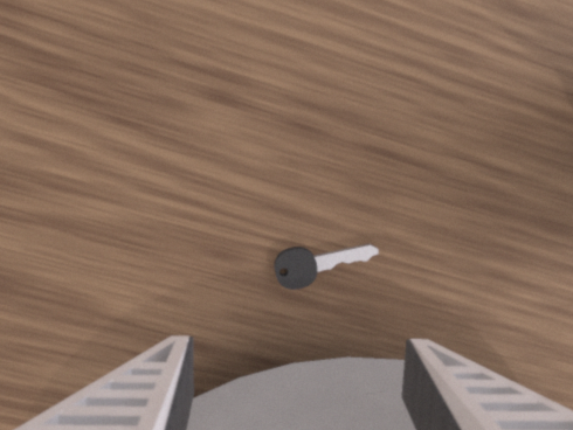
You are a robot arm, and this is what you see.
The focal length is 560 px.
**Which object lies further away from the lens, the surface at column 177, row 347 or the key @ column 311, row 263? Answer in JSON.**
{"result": "key @ column 311, row 263"}

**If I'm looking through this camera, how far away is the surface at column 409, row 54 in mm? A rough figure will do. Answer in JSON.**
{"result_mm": 227}

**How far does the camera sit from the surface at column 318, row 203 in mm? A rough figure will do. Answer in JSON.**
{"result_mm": 240}

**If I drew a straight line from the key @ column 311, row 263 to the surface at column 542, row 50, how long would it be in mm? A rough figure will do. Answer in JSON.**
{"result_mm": 130}

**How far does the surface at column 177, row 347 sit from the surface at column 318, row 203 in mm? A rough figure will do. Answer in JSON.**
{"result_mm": 132}

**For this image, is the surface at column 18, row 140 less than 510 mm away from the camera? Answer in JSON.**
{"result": true}

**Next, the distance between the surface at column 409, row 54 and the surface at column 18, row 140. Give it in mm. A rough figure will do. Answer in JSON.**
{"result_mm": 161}

